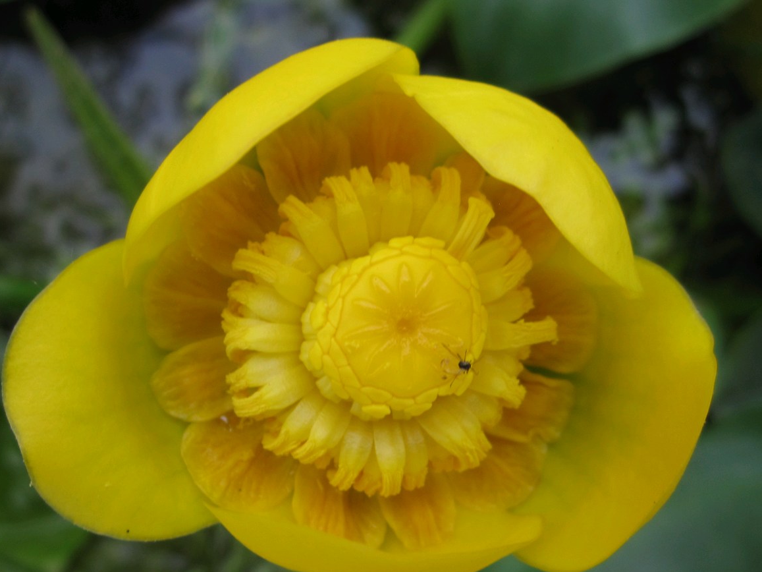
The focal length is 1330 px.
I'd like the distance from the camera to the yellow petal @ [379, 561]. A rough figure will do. Roughly 9 cm.
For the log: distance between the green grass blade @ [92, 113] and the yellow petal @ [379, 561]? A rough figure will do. Roughly 5 cm.
